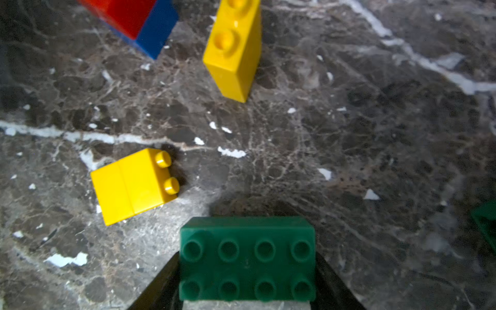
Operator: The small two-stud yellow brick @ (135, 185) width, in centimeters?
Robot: 4.3 cm
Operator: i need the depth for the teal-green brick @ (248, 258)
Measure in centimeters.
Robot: 7.8 cm
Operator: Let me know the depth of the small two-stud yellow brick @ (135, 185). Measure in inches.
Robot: 3.9 in
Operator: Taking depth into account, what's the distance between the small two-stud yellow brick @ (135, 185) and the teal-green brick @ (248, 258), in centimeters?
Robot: 7.3 cm
